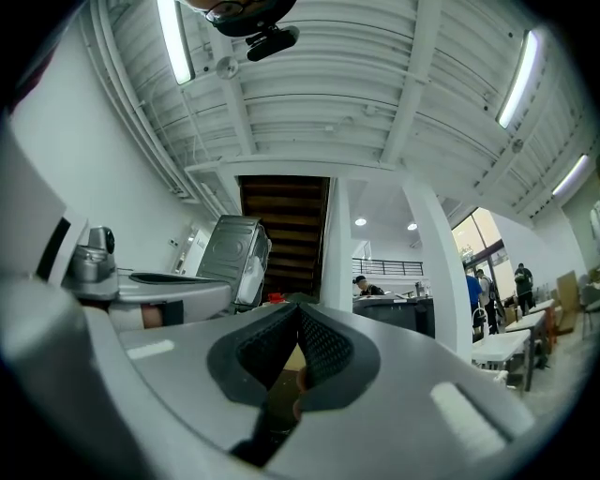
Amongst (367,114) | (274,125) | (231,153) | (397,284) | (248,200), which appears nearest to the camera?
(367,114)

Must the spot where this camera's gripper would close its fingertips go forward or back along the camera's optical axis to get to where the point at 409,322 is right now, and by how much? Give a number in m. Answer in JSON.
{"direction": "forward", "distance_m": 0.796}

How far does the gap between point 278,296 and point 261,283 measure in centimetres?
43.9

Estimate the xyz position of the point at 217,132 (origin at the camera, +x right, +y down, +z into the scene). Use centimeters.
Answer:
(-102.1, -128.6, 137.9)

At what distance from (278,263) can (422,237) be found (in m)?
2.108

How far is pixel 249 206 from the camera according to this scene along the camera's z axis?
2.108 m

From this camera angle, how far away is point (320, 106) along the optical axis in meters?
1.102

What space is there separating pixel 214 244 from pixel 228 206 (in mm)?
1409

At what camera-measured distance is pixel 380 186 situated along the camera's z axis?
11.790 ft

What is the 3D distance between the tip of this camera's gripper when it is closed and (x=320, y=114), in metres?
1.692

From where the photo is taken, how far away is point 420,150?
123.7cm

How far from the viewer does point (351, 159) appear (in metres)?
1.371

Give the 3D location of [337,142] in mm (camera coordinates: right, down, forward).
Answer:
(415, -1073, 1415)

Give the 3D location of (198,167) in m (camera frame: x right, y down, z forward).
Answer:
(-1.337, -0.905, 1.515)

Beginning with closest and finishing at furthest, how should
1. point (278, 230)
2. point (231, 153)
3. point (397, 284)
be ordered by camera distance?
point (231, 153) < point (278, 230) < point (397, 284)

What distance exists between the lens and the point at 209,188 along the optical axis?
192.4 cm

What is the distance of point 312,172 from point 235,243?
44.97 inches

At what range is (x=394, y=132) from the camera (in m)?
1.103

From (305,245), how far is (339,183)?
1175 millimetres

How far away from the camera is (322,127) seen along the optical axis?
1.288 metres

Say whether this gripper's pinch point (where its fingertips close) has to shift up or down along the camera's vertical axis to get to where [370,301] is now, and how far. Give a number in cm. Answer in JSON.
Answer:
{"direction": "down", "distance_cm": 46.6}

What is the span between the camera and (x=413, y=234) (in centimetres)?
524.4

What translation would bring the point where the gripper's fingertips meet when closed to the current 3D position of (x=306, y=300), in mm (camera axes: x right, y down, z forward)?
(73, 709, 1495)

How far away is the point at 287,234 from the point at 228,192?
1.130m

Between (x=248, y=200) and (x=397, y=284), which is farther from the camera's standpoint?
(x=397, y=284)

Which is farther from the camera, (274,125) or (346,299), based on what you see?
(274,125)
